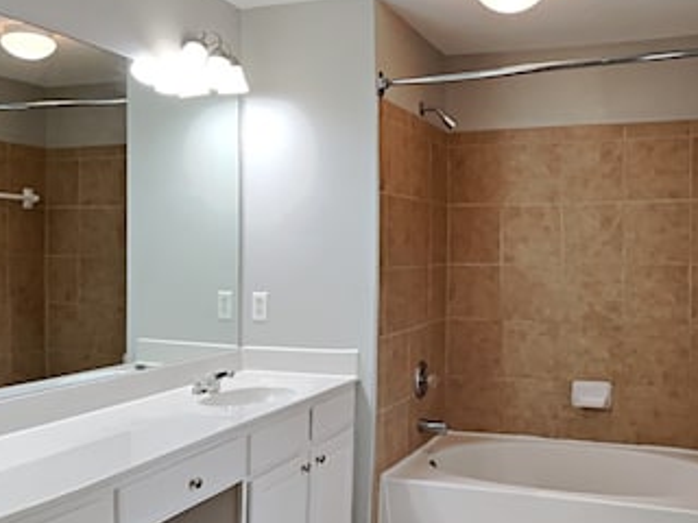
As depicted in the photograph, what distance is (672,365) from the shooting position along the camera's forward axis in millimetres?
3609

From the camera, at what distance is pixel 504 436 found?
12.6 ft

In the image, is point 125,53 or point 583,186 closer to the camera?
point 125,53

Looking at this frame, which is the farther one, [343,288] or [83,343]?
[343,288]

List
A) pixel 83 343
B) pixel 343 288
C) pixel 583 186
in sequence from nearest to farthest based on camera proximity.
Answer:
pixel 83 343 < pixel 343 288 < pixel 583 186

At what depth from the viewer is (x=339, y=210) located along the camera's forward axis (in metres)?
3.17

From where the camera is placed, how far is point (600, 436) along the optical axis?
371cm

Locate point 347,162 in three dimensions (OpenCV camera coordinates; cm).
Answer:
(0, -37, 316)

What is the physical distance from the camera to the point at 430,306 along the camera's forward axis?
3.82m

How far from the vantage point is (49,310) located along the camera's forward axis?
8.13 feet

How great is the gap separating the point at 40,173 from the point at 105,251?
0.33 meters

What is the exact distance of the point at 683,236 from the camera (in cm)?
360

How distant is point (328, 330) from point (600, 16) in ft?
5.54

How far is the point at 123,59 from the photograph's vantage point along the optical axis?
2.76 metres

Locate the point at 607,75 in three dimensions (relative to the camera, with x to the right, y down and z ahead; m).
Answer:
(1.19, -0.84, 3.76)

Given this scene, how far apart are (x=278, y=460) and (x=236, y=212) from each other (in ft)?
3.73

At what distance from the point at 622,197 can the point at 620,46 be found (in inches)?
26.4

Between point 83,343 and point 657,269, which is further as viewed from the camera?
point 657,269

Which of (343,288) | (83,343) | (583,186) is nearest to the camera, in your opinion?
(83,343)

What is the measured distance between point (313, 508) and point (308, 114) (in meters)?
1.51

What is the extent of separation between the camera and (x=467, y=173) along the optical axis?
13.1 feet

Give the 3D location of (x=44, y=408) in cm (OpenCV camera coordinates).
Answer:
(-88, 43, 237)

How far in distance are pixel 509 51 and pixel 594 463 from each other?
197 cm
